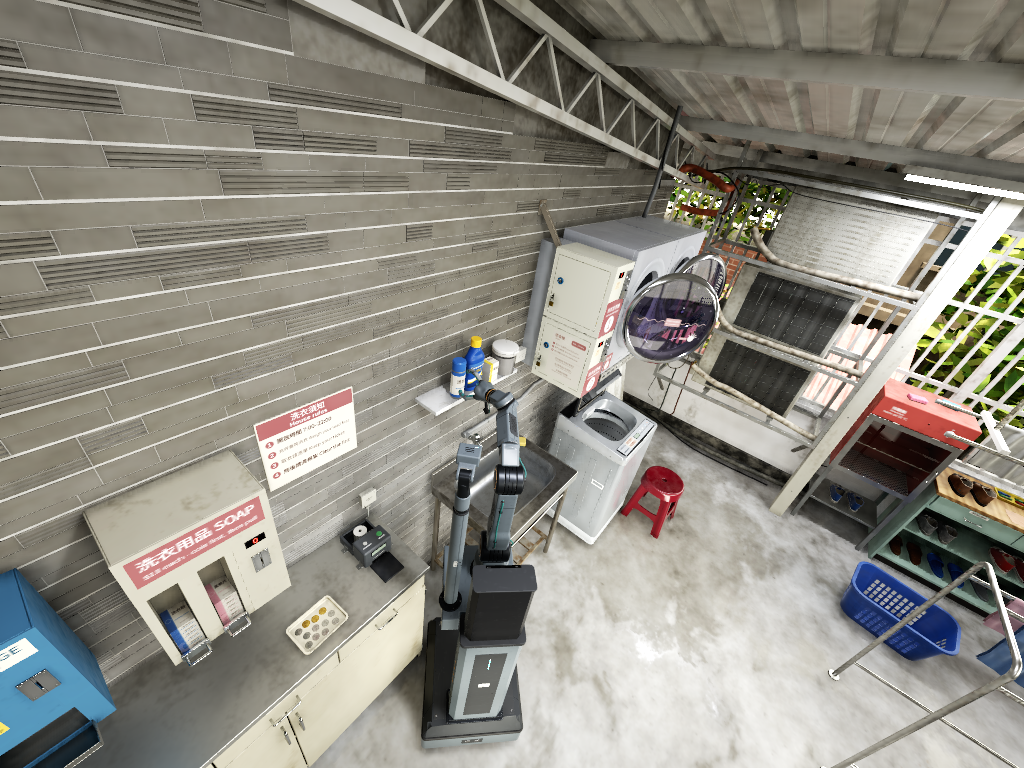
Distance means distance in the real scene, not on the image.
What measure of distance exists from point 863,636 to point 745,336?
222.8 cm

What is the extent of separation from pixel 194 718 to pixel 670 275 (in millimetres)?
2501

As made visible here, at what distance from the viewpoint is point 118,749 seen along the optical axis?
1.190 metres

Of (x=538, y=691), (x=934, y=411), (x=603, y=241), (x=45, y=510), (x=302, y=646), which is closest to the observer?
(x=45, y=510)

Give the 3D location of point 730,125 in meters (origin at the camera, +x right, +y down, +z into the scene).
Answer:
(1.392, -1.647, 2.585)

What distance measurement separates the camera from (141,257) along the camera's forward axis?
897 millimetres

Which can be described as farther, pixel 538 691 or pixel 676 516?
pixel 676 516

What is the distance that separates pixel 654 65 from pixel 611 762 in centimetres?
319.8

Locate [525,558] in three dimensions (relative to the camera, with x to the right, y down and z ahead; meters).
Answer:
(0.091, 1.179, 2.740)

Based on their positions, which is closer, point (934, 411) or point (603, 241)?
point (603, 241)

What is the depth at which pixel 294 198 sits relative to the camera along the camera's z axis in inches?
42.78

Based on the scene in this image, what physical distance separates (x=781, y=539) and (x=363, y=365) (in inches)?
142.80

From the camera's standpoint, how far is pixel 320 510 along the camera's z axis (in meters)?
1.702

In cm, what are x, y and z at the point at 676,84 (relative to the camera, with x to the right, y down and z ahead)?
(85.1, -155.0, 210.0)

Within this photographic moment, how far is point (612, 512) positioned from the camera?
3.131 metres

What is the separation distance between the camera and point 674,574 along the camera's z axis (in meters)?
2.955

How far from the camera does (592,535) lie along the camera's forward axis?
9.758ft

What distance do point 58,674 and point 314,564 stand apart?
0.808 m

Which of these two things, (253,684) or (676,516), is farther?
(676,516)

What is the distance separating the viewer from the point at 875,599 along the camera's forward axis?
3.031 metres

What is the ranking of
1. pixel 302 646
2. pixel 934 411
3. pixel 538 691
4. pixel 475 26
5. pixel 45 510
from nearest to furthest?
pixel 45 510
pixel 475 26
pixel 302 646
pixel 538 691
pixel 934 411

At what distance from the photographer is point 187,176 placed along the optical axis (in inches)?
35.32

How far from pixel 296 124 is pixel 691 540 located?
3.521 meters
